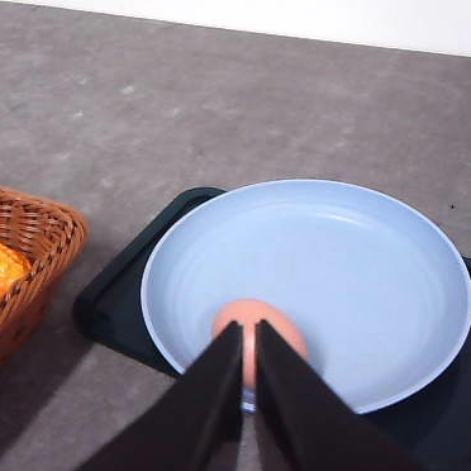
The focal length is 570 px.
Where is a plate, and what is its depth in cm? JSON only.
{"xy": [369, 277], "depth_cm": 38.0}
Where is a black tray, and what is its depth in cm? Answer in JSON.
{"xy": [456, 423], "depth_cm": 30.2}
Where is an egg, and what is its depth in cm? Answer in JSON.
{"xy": [248, 312], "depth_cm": 31.3}
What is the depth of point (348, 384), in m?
0.320
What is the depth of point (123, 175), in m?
0.514
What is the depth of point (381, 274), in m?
0.380
